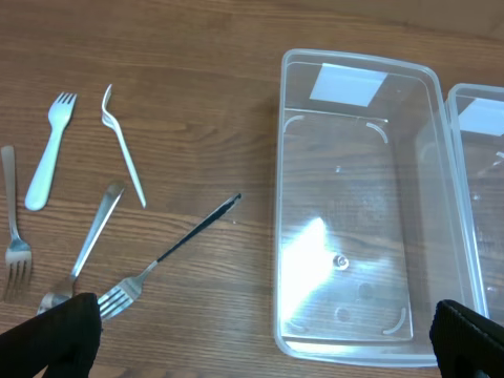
If the image were flipped top to bottom before planning, on which side, left or right, would the metal fork at pixel x=123, y=294 appear?
left
With pixel columns counted from the left edge, is the thin white plastic fork at pixel x=109, y=120's column minus the centre column negative or positive?
negative
From the camera's view, which side of the gripper, left or right, is the same side the thin white plastic fork at pixel x=109, y=120 is on?
left
For the shortest reach from an image edge to the metal fork at pixel x=123, y=294, should the arm enter from the right or left edge?
left
